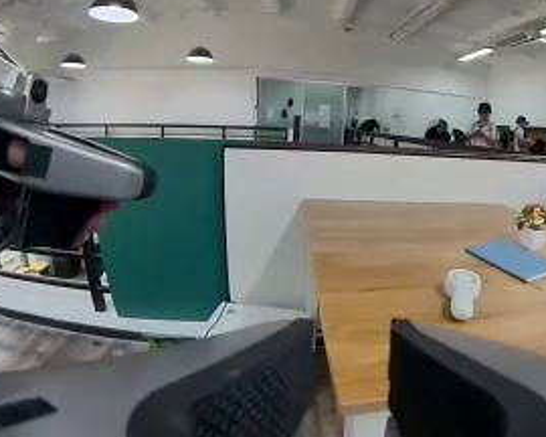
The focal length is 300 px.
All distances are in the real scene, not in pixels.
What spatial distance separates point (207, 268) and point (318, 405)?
767mm

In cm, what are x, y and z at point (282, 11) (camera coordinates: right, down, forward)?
(-1.2, -418.6, 546.2)

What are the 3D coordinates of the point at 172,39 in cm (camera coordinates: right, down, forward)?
(-229.4, -365.5, 593.5)

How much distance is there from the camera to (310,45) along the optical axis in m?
5.703

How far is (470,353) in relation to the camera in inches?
3.19

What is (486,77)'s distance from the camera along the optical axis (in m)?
5.398

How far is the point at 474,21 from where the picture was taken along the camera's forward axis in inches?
166.90

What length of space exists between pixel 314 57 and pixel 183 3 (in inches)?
117.07

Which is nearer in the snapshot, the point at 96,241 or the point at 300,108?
the point at 96,241

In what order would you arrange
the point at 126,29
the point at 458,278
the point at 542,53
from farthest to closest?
the point at 126,29 > the point at 542,53 > the point at 458,278

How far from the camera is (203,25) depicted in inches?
227.54

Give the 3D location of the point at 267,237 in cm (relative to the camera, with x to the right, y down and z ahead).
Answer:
(-2.4, 8.5, 138.2)

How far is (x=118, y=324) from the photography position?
160.7cm

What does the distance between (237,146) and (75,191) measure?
114.2 centimetres

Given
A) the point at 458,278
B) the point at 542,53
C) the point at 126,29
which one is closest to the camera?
the point at 458,278

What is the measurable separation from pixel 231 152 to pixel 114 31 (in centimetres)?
687.0

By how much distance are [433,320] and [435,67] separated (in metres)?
6.908

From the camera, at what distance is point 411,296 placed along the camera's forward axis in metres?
0.567

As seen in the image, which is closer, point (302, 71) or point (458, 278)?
point (458, 278)

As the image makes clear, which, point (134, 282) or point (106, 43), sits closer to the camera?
point (134, 282)

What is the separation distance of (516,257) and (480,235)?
0.726 feet

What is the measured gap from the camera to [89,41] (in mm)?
6057

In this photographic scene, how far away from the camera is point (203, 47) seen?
18.077 feet
